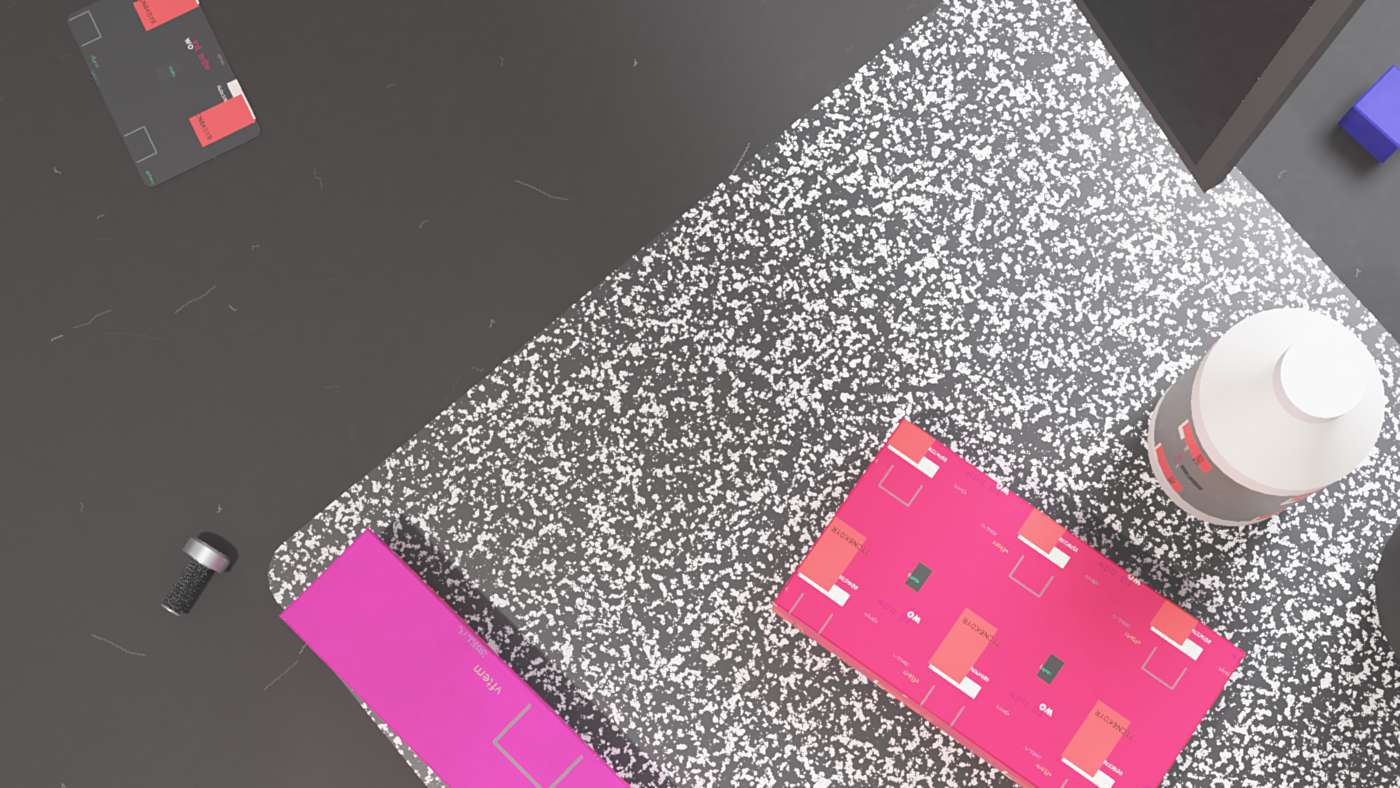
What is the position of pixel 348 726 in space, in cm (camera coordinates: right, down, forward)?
(-14.3, 13.5, 94.6)

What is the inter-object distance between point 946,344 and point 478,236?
20.1 cm

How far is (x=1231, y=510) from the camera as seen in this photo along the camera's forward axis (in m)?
0.92

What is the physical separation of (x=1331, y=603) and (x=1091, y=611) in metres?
0.11

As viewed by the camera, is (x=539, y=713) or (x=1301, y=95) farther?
(x=1301, y=95)

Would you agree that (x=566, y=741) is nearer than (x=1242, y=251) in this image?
Yes

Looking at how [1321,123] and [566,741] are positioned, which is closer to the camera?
[566,741]

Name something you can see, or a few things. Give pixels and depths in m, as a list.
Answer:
- bolt (195,573): 0.945 m
- bottle (1266,418): 0.834 m

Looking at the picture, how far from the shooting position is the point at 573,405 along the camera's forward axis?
96.8 cm

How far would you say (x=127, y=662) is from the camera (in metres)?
0.95

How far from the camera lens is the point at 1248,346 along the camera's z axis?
848 millimetres

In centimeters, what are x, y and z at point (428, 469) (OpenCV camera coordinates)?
(-11.2, 3.1, 96.4)

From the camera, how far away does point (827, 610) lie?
0.92 meters

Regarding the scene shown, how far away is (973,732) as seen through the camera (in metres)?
0.91

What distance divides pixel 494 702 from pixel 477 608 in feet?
0.18

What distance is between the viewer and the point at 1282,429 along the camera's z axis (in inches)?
32.79

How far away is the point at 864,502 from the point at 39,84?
0.40 metres

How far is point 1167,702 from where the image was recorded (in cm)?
90.8
